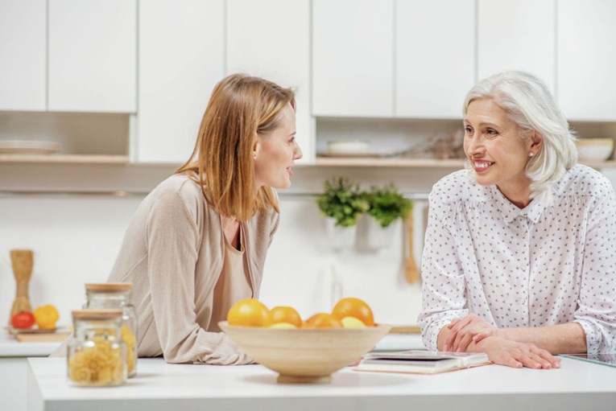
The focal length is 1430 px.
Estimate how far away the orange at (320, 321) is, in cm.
351.7
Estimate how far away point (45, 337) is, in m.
5.737
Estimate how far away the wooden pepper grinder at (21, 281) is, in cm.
614.8
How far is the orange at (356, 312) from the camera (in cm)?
366.8
